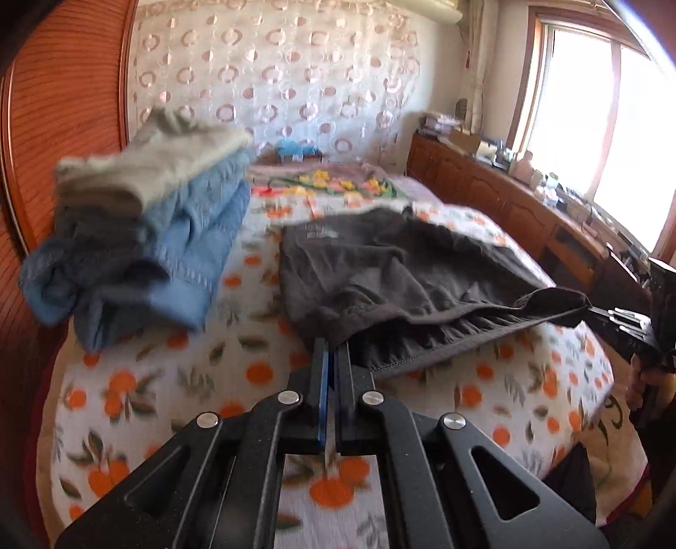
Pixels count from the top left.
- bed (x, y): (169, 380)
